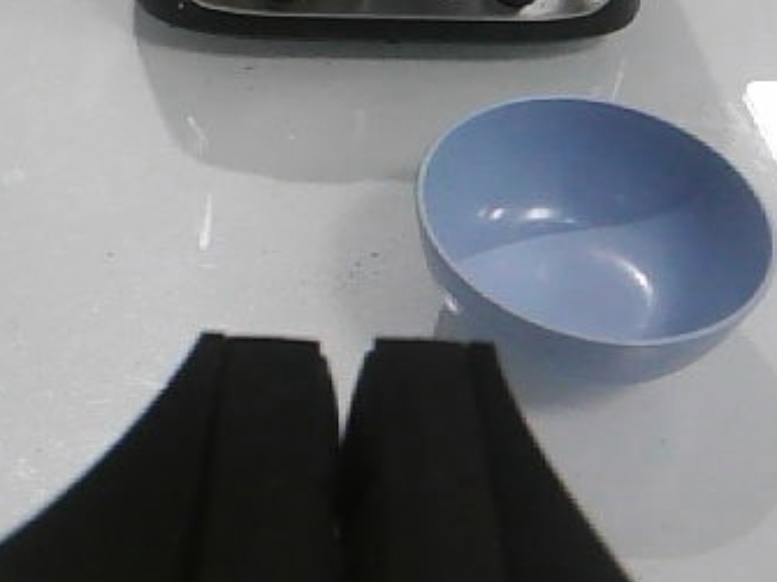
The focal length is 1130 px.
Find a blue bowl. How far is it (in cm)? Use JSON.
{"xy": [601, 246], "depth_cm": 48.4}
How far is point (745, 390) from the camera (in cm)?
44.3
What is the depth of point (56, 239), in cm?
48.0
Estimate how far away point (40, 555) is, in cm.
7.7
